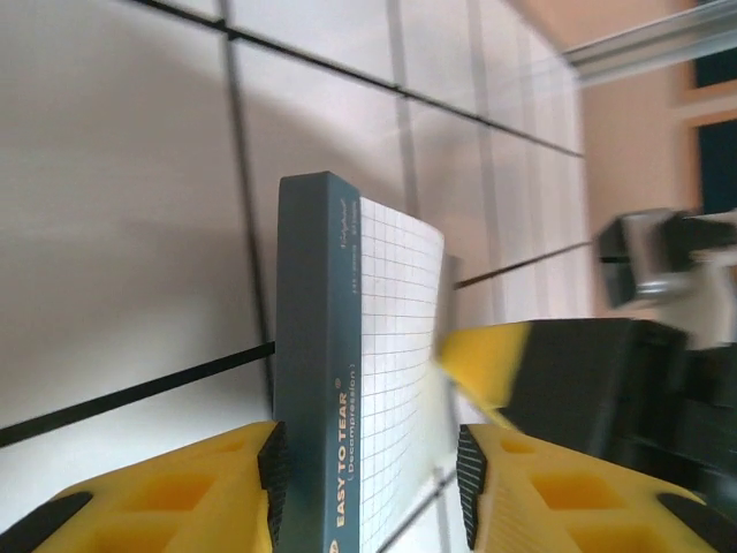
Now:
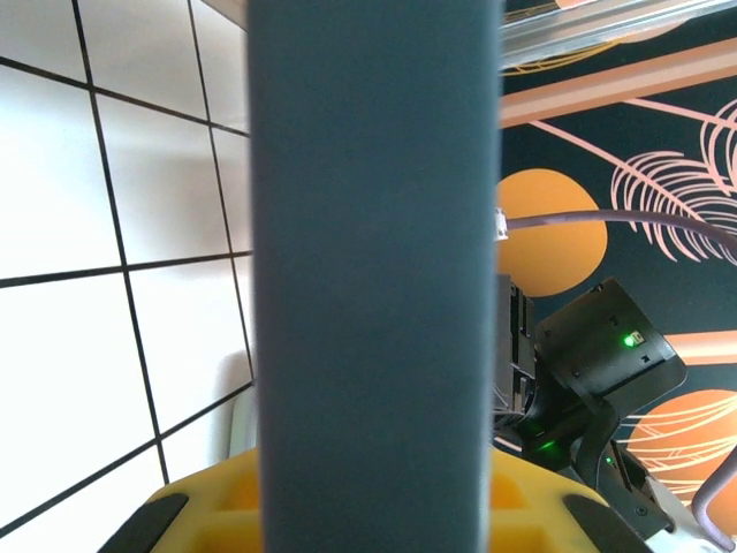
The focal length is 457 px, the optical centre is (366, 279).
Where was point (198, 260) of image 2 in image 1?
[472, 283]
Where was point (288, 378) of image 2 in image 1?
moved
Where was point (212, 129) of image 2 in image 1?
[485, 128]
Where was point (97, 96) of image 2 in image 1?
[405, 100]
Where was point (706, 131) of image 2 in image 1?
out of view
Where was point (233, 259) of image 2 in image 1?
[496, 278]
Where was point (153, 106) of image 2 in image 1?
[444, 106]
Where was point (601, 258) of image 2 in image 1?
out of view
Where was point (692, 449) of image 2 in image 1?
out of view
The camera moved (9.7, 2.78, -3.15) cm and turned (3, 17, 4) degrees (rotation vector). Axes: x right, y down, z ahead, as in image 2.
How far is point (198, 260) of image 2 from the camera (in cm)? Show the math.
In image 1: (472, 283)
Lens distortion: small
With the camera's turn undone = (472, 283) rotated by (-3, -17, -4) degrees = (336, 304)
Parallax in x = 336 - 198 = 138 px
Pixels from centre = 336 - 366 = -30 px
Depth = (focal length * move right - pixels from centre * move ahead) / parallax = (457 * 9.7 - (-30) * (-3.15)) / 138 = (4432.9 - 94.5) / 138 = 4338.4 / 138 = 31.4 cm
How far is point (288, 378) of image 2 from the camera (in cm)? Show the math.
In image 1: it moved, so can't triangulate
Depth ≈ 4.9 cm
